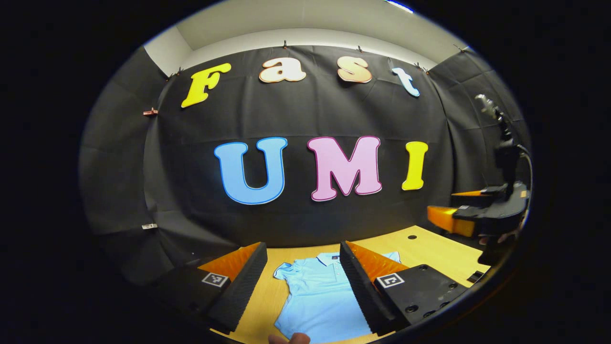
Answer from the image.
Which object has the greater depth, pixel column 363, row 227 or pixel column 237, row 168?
pixel column 363, row 227

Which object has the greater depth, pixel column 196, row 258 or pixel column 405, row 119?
pixel column 405, row 119

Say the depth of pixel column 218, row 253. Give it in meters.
About 0.663 meters.

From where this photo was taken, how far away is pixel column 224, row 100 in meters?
About 0.632 meters.

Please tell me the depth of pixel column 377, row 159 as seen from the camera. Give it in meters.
Roughly 0.691 meters.

